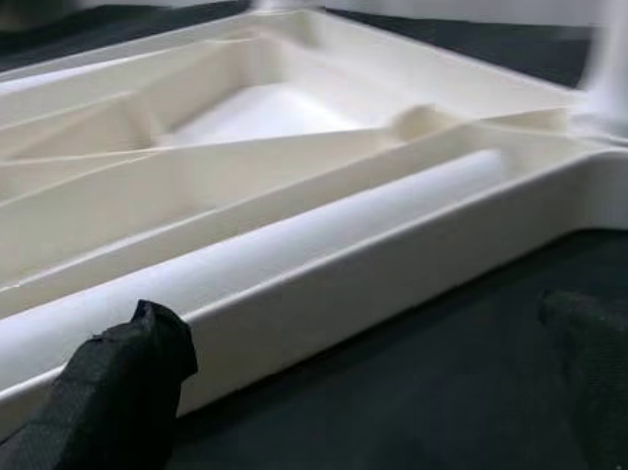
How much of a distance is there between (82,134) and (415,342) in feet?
0.773

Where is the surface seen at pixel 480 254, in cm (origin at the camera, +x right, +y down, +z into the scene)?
(5.8, 0.7, 19.6)

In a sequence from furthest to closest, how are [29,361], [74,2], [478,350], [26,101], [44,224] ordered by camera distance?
[74,2], [26,101], [44,224], [478,350], [29,361]

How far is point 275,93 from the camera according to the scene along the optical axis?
1.295ft

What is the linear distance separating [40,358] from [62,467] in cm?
10.3

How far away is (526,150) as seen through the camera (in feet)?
0.689

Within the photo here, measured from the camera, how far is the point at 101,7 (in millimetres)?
863

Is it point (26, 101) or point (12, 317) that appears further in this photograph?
point (26, 101)

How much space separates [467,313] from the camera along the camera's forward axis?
0.193 meters

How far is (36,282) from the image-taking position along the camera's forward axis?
0.179 meters

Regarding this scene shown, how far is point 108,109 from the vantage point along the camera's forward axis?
337mm

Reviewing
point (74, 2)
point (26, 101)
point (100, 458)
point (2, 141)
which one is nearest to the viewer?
point (100, 458)

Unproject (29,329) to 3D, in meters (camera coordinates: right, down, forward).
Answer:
(-0.080, 0.027, 0.161)

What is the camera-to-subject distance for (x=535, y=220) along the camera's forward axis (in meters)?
0.198

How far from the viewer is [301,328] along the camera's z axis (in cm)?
17.4

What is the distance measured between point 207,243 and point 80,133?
0.567 feet

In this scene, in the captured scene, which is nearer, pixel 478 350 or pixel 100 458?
pixel 100 458

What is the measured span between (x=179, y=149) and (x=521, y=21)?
319 millimetres

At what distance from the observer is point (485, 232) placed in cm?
19.0

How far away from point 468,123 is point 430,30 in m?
0.290

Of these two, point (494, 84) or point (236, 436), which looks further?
point (494, 84)

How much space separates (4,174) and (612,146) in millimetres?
264

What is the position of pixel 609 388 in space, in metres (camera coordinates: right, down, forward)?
(0.042, 0.022, 0.079)
